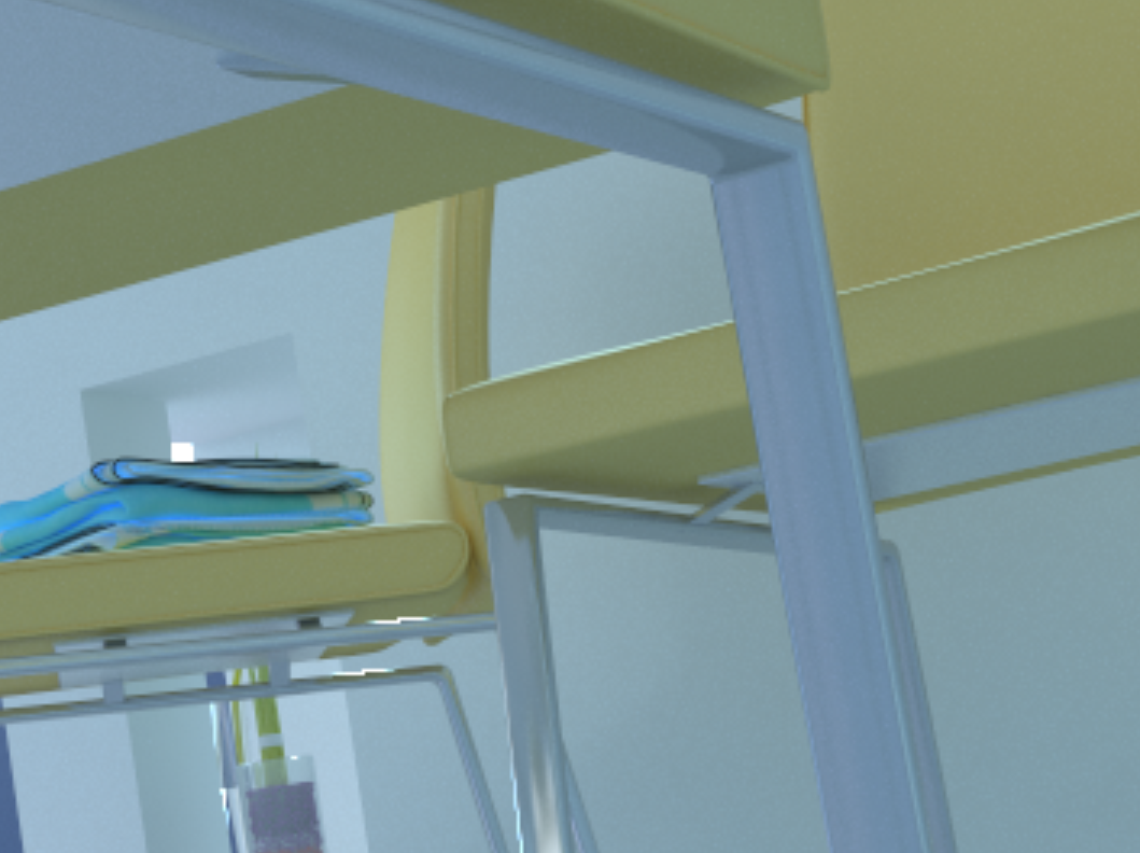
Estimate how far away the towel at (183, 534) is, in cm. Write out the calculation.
Edge pixels: (2, 547), (372, 512)
Actual size ≈ 23.4 cm
Apparent size = √((372 − 2)² + (547 − 512)²) = 372 px
Focal length ≈ 2860 px
Depth = focal length × actual size / apparent size = 2860 × 23.4 / 372 = 179.9 cm
